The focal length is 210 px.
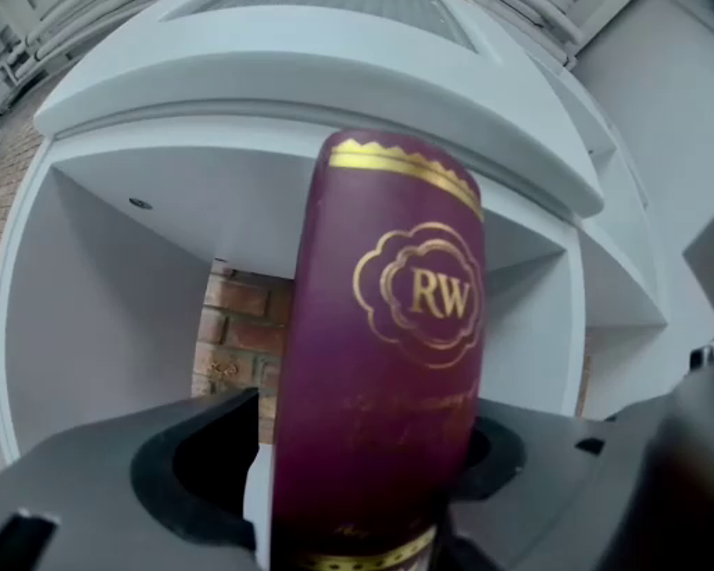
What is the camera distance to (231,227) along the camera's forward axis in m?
0.11

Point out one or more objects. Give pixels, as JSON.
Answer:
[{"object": "maroon book", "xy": [382, 393]}]

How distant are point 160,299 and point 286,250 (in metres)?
0.13

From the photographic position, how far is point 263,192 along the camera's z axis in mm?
75

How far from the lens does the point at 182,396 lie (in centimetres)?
19.3

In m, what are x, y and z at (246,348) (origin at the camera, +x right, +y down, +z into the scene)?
(-0.179, 0.103, 0.307)

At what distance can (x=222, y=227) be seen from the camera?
113 millimetres

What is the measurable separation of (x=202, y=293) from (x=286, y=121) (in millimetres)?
256

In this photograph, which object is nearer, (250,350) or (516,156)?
(516,156)

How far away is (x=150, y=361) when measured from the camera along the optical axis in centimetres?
13.4

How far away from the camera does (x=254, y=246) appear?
0.487 feet

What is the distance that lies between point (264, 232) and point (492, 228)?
11.8 centimetres

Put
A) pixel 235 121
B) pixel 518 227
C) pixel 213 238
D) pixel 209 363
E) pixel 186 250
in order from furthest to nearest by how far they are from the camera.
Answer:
pixel 209 363 > pixel 186 250 > pixel 213 238 > pixel 518 227 > pixel 235 121

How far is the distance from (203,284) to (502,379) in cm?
30.9

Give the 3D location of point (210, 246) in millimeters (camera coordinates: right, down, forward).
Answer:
(-129, -35, 159)

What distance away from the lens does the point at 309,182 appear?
7.1 centimetres

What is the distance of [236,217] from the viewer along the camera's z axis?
0.10 metres

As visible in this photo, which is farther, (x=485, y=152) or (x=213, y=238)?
(x=213, y=238)
